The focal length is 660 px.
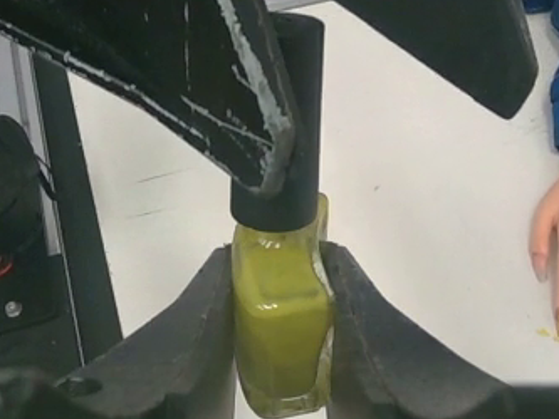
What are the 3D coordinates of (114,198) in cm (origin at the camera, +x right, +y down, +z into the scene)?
(-16.2, -1.1, 64.9)

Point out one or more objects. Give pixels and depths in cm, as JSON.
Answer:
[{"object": "yellow polish bottle", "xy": [282, 344], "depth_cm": 11.2}]

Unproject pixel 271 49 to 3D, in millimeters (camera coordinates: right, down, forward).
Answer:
(-1, -23, 95)

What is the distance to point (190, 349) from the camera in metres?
0.088

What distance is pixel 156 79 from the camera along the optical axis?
11.0cm

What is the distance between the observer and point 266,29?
0.095 meters

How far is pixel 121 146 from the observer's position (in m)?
0.687

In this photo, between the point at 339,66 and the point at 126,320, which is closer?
the point at 126,320

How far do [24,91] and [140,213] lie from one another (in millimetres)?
221

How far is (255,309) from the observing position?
11.0cm

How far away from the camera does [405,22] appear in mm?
160

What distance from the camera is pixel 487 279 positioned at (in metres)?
0.601

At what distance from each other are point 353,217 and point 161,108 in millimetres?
535

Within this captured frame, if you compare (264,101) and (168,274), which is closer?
(264,101)

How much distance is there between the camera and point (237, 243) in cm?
11.8

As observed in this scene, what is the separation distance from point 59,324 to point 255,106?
0.514m

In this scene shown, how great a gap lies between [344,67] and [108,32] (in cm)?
66.6

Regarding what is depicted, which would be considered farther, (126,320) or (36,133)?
(36,133)
